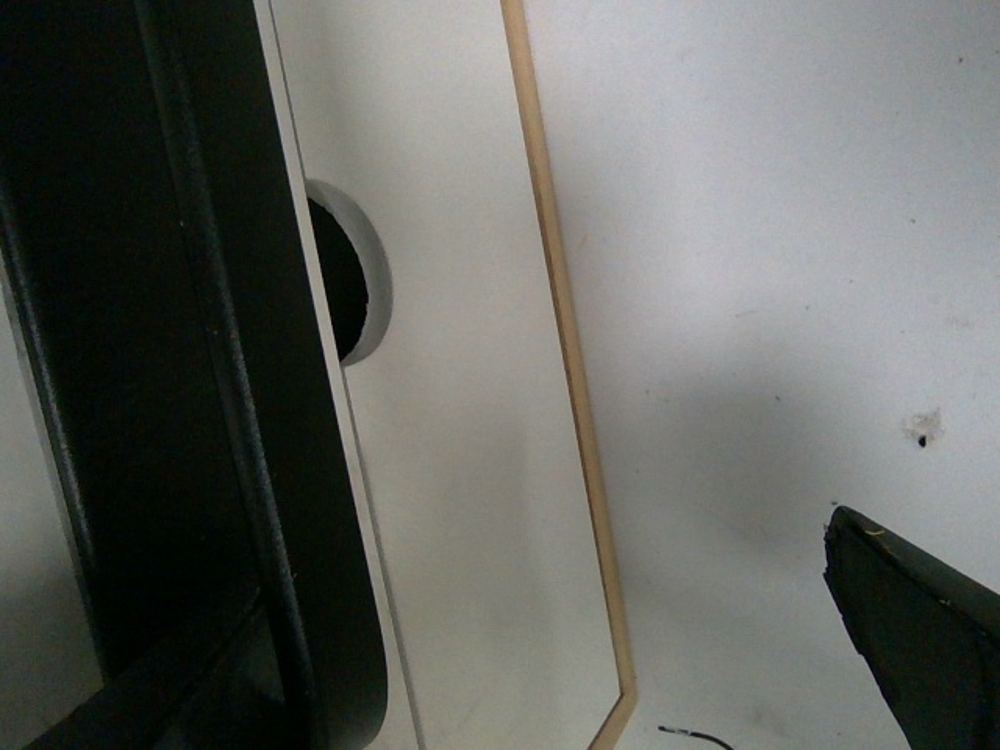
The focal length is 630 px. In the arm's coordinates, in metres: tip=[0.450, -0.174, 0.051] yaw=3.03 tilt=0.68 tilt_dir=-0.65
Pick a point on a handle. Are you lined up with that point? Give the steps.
Handle: at (172, 391)
Spot straight below the gripper: (739, 392)
Error right in the image ≈ -0.033 m
Error up in the image ≈ 0.022 m
Image right, in the arm's axes = (cos(yaw), sin(yaw)) = (cos(3.03), sin(3.03)) = (-0.994, 0.111)
Image up, in the arm's axes = (-sin(yaw), cos(yaw)) = (-0.111, -0.994)
Move = error right × image right + error up × image up = -0.033 × (-0.994, 0.111) + 0.022 × (-0.111, -0.994) = (0.030, -0.026) m
Target = tip + move = (0.450, -0.174) + (0.030, -0.026) = (0.480, -0.200) m
Distance to move = √(0.030² + (-0.026)²) = 0.040 m
Lined up (within 0.02 m)? 0.040 ≥ 0.02, so no
